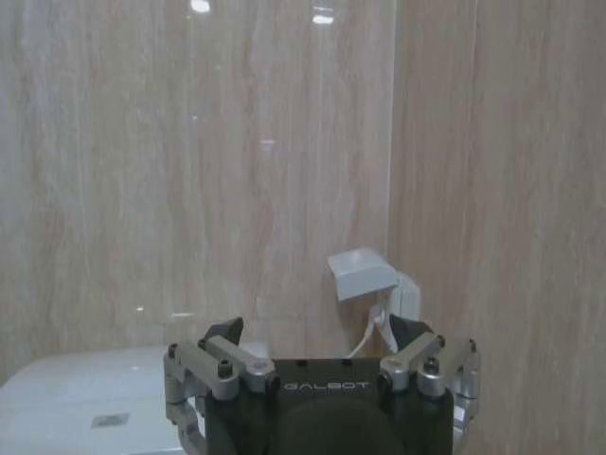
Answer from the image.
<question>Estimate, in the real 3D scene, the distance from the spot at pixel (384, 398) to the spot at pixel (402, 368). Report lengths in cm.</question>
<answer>1.3</answer>
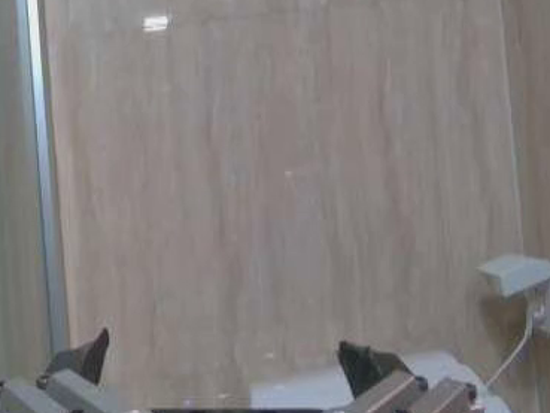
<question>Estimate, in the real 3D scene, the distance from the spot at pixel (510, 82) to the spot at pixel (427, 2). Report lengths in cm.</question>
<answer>23.7</answer>
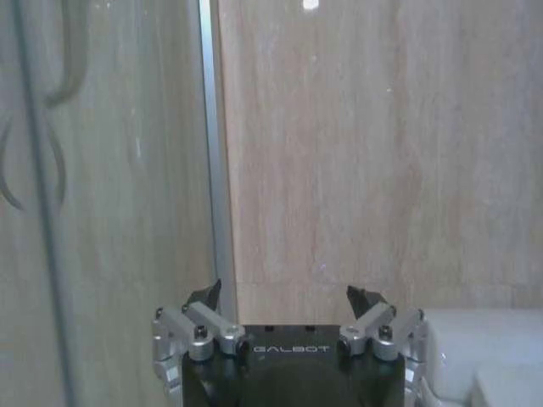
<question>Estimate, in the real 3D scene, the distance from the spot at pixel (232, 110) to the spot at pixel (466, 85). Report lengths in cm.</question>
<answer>45.0</answer>
